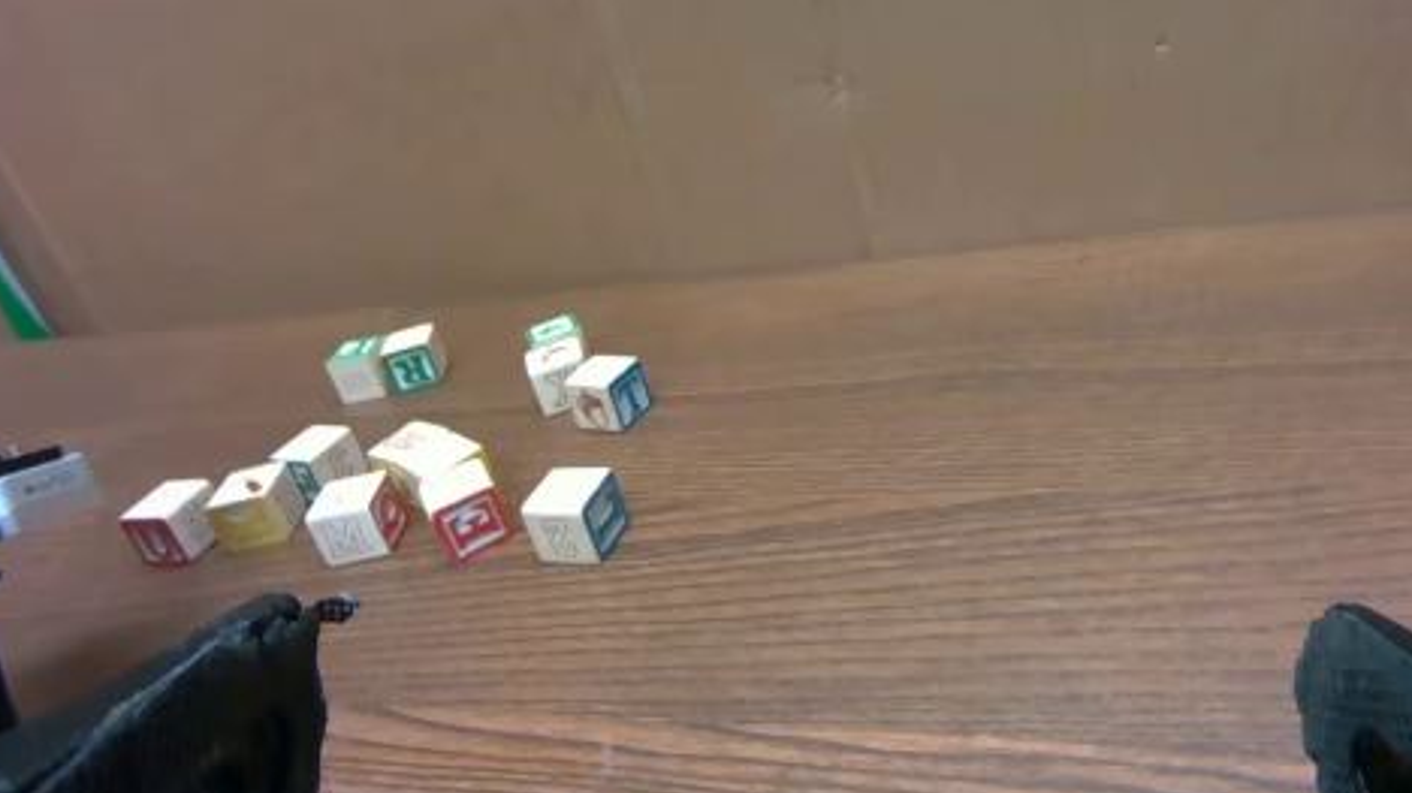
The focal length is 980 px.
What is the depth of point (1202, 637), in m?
0.32
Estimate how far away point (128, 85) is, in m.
0.77
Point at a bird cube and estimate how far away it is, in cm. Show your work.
Location: (577, 508)
Edge pixels: (523, 515), (626, 515)
Size in the image = 626 − 523 = 103 px
Real size ≈ 4.4 cm
Distance from the camera = focal length × real size / size in the image = 980 × 4.4 / 103 = 41.9 cm
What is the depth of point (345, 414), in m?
0.61
